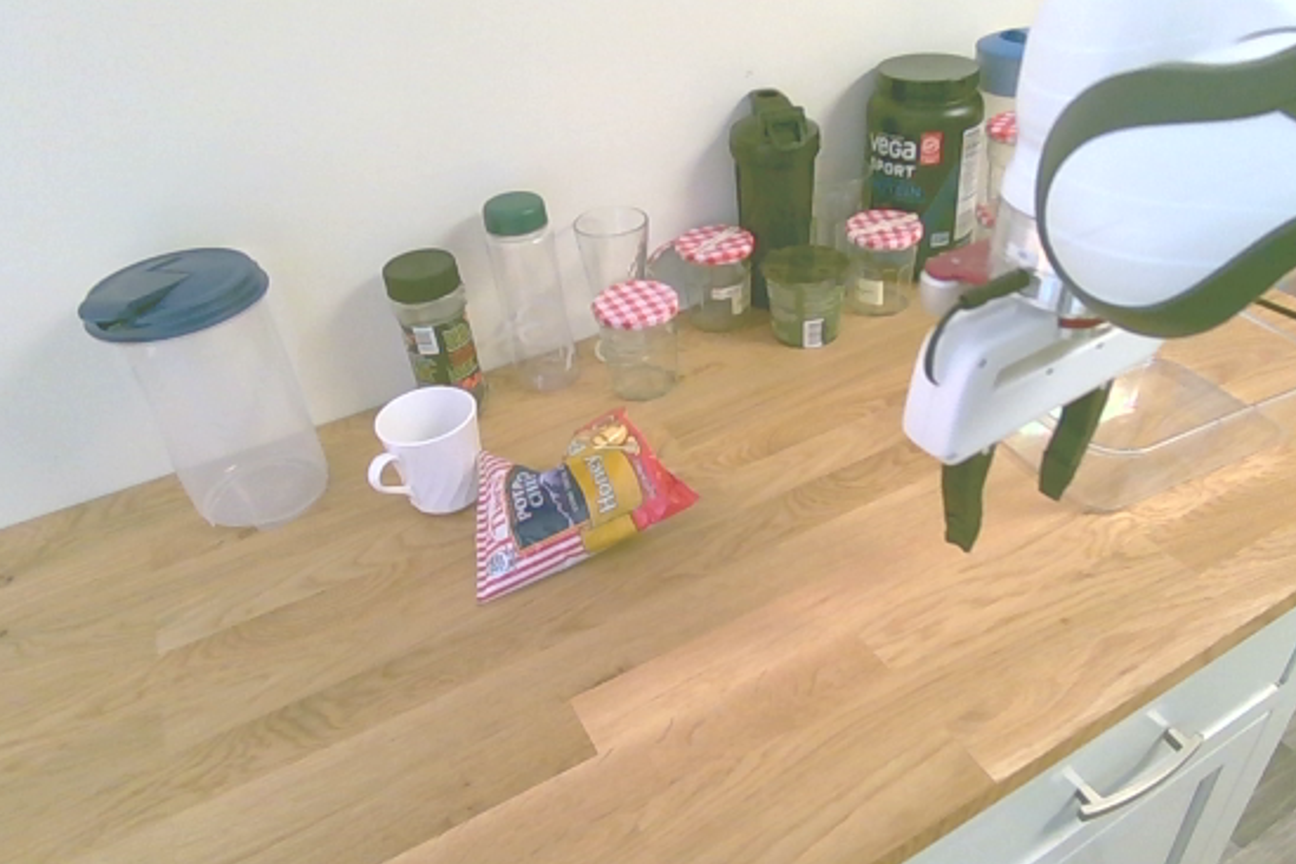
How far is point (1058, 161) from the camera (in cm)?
34.9
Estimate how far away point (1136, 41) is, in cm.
39.5
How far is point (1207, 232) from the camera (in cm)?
31.2
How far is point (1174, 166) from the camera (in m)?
0.31
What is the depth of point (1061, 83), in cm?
41.9
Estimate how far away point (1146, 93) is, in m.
0.32
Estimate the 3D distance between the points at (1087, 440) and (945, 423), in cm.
16.7
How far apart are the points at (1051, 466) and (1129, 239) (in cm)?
31.3
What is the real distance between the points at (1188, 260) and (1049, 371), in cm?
19.5
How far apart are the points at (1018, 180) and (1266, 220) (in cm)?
17.3
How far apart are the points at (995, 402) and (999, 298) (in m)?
0.06
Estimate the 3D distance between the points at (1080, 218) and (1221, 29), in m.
0.12
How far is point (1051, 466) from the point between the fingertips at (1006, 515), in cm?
4.6
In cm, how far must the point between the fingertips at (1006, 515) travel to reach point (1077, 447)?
6.2
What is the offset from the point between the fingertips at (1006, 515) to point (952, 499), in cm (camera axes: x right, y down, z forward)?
-4.7, -1.4, -4.3
